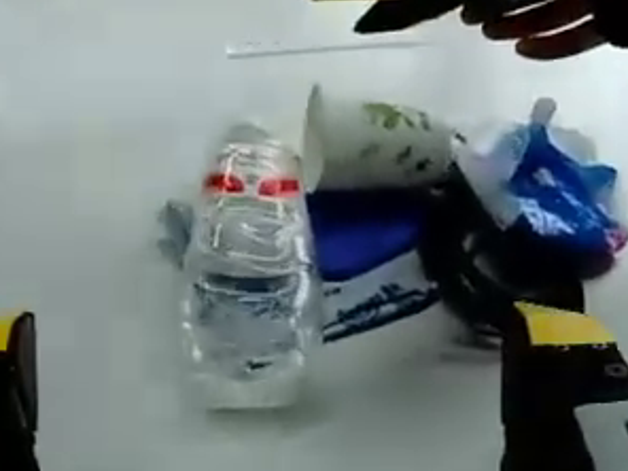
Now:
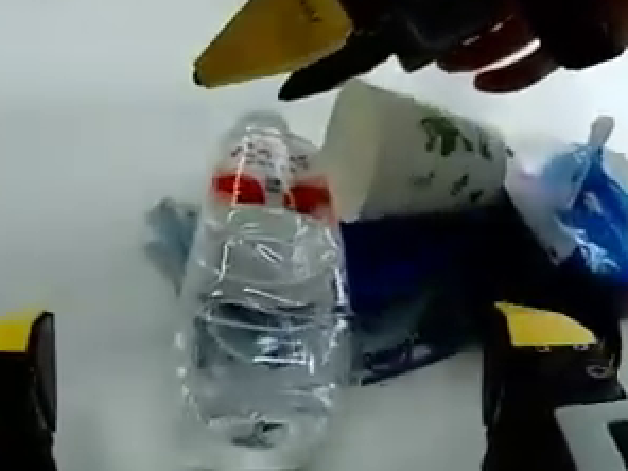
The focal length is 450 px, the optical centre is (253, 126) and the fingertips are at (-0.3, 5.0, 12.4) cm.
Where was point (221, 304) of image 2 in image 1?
[211, 270]
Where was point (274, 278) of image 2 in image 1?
[258, 250]
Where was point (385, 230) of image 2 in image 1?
[346, 200]
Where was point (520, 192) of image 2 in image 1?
[472, 169]
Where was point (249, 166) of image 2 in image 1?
[234, 166]
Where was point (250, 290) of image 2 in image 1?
[239, 261]
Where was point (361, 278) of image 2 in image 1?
[328, 243]
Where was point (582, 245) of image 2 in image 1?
[529, 211]
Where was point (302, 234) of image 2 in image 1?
[271, 209]
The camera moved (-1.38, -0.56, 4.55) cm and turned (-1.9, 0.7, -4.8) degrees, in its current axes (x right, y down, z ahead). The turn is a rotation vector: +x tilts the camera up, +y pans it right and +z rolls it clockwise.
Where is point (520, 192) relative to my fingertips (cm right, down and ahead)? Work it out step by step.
Same point in image 1: (472, 169)
Lens distortion: too large to triangulate
Estimated depth ≈ 20.6 cm
Right of the camera ≈ 14.1 cm
Down from the camera ≈ 3.4 cm
Offset = (right, down, depth) − fingertips = (14.1, 3.4, 20.6) − (-0.3, 5.0, 12.4) = (14.4, -1.6, 8.2) cm
Between the fingers? no
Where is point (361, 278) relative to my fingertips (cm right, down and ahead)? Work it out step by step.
Same point in image 1: (328, 243)
Lens distortion: too large to triangulate
Estimated depth ≈ 19.0 cm
Right of the camera ≈ 4.9 cm
Down from the camera ≈ 6.8 cm
Offset = (right, down, depth) − fingertips = (4.9, 6.8, 19.0) − (-0.3, 5.0, 12.4) = (5.2, 1.8, 6.6) cm
Between the fingers? no
